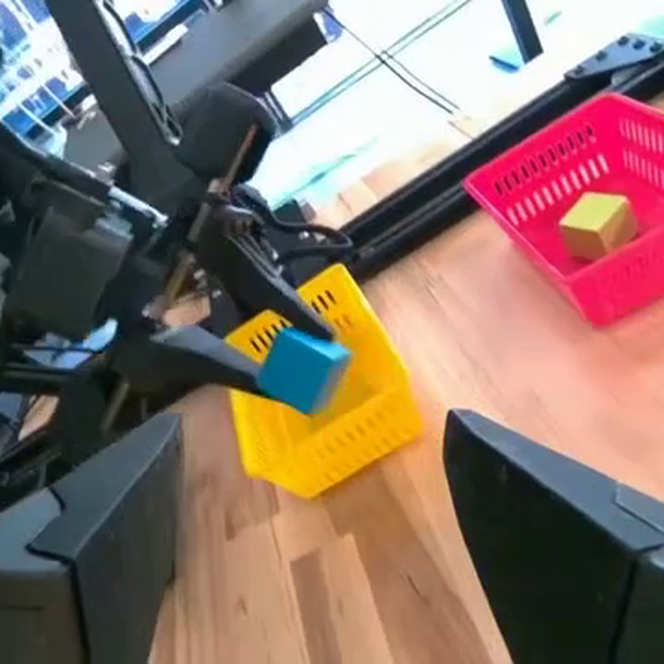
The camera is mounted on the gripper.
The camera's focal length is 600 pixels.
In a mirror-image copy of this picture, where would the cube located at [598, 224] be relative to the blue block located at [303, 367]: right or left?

left

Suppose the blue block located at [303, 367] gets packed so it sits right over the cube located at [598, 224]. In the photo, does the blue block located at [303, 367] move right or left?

right

